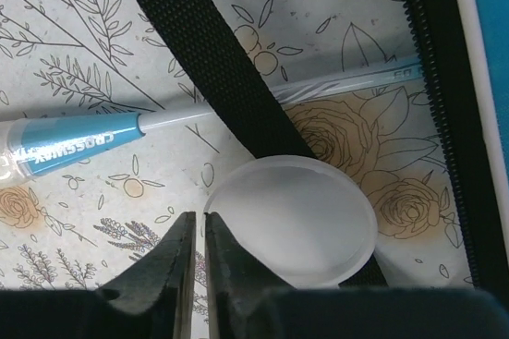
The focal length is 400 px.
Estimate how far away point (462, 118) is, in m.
0.10
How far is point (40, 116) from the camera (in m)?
0.16
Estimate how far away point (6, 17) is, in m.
0.15
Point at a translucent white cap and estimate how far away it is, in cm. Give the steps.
Location: (296, 212)
Edge pixels: (242, 166), (361, 268)
Span in the image = sqrt((361 - 242)**2 + (268 - 166)**2) = 157 px
Real span ~ 6.1 cm
Distance from the camera = focal length * real span / span in the image = 400 * 6.1 / 157 = 15.5 cm
